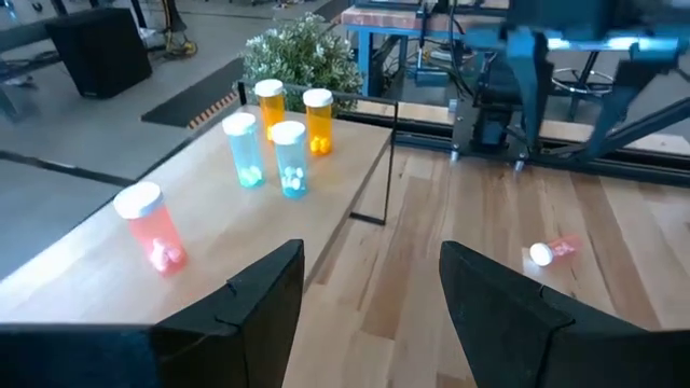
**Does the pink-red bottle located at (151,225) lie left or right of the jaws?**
left

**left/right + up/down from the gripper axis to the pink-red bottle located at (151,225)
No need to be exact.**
left: 13 cm, down: 4 cm

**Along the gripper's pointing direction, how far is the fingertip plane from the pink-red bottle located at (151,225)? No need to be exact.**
around 10 cm

